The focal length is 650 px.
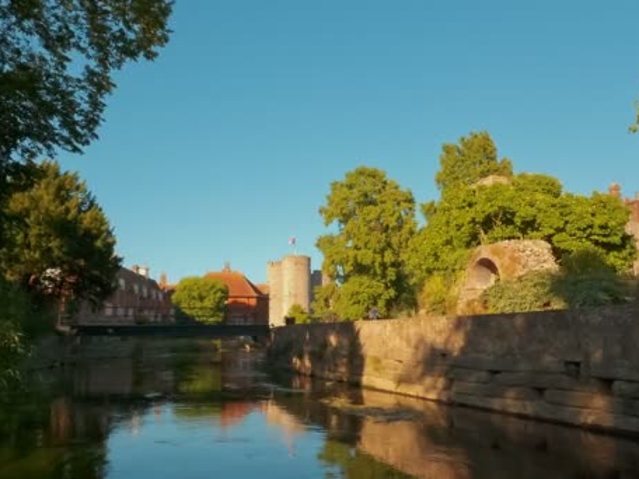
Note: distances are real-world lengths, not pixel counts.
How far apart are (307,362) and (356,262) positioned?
10239 millimetres

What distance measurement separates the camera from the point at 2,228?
17.3m

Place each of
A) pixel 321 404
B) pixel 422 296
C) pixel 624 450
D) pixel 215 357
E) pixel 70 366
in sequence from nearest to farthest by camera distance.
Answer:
pixel 624 450, pixel 321 404, pixel 422 296, pixel 70 366, pixel 215 357

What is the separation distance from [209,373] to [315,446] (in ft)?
82.3

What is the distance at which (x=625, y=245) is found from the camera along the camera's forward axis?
3251 cm

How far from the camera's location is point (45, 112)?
1472cm

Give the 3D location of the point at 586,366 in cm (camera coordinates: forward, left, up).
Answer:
(1429, -587, -279)

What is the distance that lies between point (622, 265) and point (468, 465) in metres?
24.7

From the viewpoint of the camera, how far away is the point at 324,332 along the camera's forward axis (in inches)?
1277

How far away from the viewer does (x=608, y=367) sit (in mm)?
13650

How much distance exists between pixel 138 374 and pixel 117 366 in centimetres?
996

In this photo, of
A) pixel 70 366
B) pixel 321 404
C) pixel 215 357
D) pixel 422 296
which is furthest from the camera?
pixel 215 357

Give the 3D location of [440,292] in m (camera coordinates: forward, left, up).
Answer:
(28.78, -5.38, -2.33)

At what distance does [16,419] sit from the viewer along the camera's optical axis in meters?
14.9

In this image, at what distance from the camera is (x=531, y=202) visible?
32.0 meters

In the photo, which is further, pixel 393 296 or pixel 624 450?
pixel 393 296

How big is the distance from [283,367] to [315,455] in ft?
94.6

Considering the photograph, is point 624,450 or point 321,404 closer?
point 624,450

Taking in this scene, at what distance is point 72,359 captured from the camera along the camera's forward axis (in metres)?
45.5

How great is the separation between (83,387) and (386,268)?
2204cm

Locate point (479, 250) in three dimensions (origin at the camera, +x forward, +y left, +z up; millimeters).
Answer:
(26164, -6471, -425)

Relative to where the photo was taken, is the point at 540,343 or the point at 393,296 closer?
the point at 540,343

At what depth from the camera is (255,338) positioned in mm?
60521
